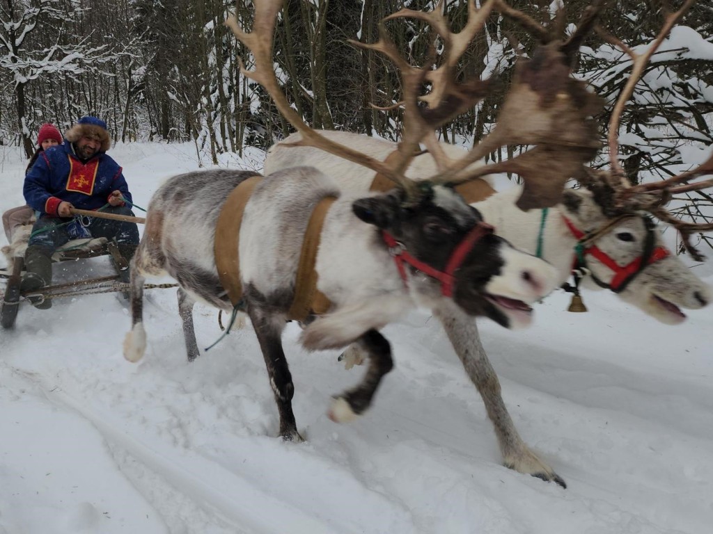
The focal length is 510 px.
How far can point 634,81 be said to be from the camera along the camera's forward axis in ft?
10.00

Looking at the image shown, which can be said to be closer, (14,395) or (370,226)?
(370,226)

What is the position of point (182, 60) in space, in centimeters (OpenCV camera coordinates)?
(-538, -637, 1583)

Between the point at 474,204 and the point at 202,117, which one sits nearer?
the point at 474,204

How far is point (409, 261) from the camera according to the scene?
7.23 feet

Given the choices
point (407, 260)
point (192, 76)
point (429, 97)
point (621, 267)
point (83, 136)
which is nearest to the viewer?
point (407, 260)

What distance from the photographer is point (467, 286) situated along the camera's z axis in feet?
6.73

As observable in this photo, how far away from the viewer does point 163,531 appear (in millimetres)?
2074

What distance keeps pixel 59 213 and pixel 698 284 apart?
4.96 m

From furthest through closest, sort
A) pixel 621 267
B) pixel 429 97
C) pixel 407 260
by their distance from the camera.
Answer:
1. pixel 429 97
2. pixel 621 267
3. pixel 407 260

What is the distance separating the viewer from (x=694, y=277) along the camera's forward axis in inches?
103

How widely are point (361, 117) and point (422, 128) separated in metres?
9.64

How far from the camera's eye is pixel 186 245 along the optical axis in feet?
10.4

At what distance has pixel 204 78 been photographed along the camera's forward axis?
14.8 metres

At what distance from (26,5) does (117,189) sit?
1649 centimetres

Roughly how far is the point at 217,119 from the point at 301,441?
49.8 feet

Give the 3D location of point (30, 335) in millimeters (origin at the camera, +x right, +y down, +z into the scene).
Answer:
(-2698, 568, 4250)

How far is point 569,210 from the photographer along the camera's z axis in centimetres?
276

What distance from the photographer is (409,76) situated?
2.32 m

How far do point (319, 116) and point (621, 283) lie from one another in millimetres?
8109

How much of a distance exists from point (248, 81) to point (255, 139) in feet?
5.41

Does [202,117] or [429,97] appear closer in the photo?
[429,97]

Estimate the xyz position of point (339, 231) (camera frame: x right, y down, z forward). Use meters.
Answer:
(-0.08, -0.17, 2.44)
